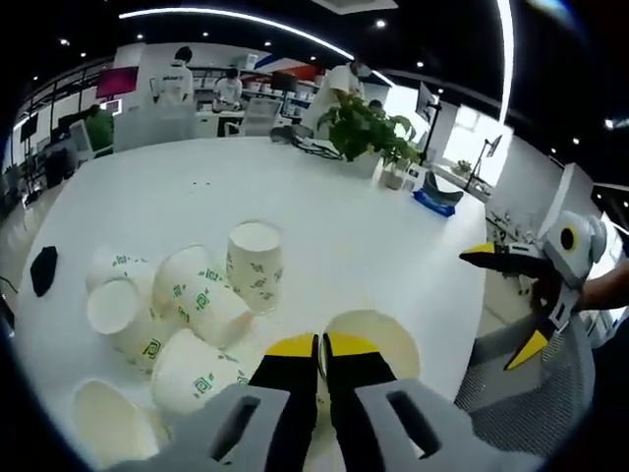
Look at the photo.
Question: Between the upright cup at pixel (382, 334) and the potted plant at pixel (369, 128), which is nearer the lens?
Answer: The upright cup

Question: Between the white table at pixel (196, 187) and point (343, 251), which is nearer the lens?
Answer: Point (343, 251)

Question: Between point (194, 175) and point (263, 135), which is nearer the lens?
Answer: Point (194, 175)

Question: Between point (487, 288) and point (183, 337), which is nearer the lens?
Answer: Point (183, 337)

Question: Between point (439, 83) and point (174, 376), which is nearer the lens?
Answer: Point (174, 376)

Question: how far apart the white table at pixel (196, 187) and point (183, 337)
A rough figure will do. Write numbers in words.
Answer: Forty centimetres

